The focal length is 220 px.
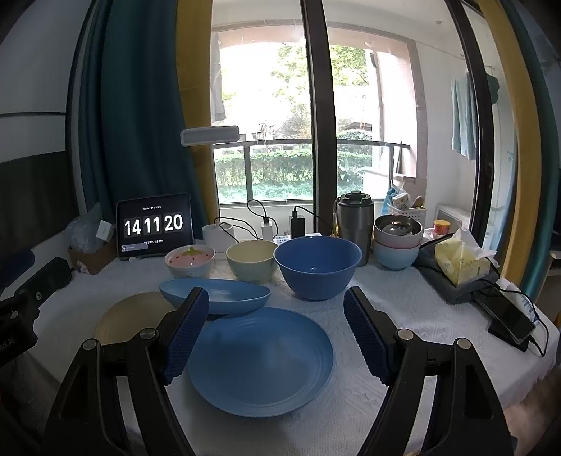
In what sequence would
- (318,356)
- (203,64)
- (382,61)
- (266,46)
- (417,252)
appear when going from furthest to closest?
(382,61)
(266,46)
(203,64)
(417,252)
(318,356)

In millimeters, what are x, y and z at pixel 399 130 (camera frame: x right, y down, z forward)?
(1307, -1068, 2007)

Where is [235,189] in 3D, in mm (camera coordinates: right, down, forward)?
(-446, -378, 2141)

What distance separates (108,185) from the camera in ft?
1.962

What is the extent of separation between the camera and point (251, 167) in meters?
2.040

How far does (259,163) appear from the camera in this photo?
79.51 inches

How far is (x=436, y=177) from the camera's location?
198.1 centimetres

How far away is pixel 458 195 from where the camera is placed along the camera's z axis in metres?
1.994

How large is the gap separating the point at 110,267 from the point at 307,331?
0.558m

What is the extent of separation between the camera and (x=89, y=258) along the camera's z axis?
0.427 meters

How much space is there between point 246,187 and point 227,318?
6.223 ft

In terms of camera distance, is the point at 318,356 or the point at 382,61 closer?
the point at 318,356

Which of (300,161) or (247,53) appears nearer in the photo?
(247,53)

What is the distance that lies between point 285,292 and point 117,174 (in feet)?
2.124

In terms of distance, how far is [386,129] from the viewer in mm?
2040

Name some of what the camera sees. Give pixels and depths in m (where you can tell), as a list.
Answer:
- steel flask [355,219]: 0.465 m
- blue oval dish [214,295]
- tablet clock [154,225]: 0.573 m
- blue plate [260,360]: 0.260 m
- tissue pack [461,261]: 0.325 m

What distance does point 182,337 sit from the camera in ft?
0.258

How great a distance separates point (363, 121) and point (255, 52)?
4.394 ft
